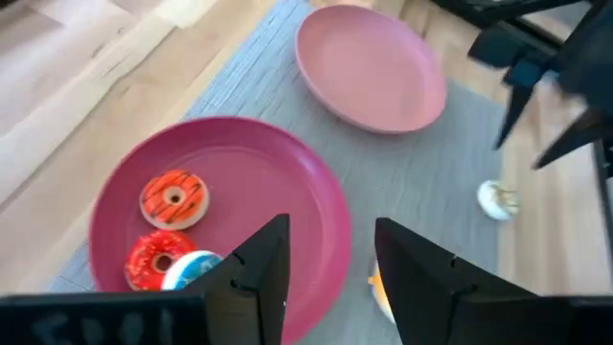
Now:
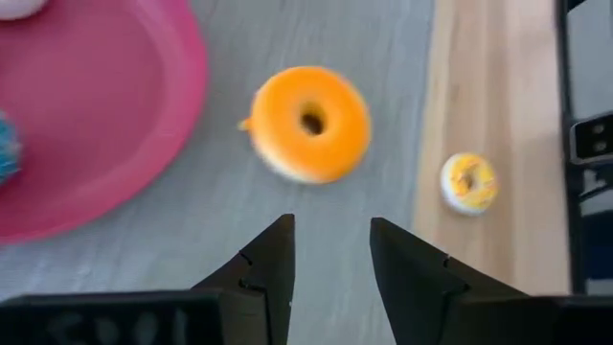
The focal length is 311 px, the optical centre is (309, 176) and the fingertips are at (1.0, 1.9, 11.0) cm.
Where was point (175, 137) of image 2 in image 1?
[319, 283]
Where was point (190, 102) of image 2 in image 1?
[337, 260]
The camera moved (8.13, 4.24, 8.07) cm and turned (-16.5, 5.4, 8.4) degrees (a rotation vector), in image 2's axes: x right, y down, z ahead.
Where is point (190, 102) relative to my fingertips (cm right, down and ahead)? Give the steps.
Match in image 1: (337, 260)
Lens distortion: small
Corrected for the turn = (337, 260) rotated by (16.5, -5.4, -8.4) degrees = (312, 166)
Parallax in x = 312 - 190 = 122 px
Pixels from centre = 312 - 309 = 3 px
Depth = (focal length · move right - pixels from centre · move ahead) / parallax = (311 · 8.13 - 3 · 8.07) / 122 = (2528.43 - 24.21) / 122 = 2504.22 / 122 = 20.5 cm
Right of the camera = (x - centre x) · depth / focal length = (190 - 309) · 20.5 / 311 = -7.8 cm
Down from the camera = (y - centre y) · depth / focal length = (102 - 176) · 20.5 / 311 = -4.9 cm
Offset = (right, down, depth) - fingertips = (-7.8, -4.9, 20.5) - (1.0, 1.9, 11.0) = (-8.8, -6.8, 9.5) cm
Between the fingers? no
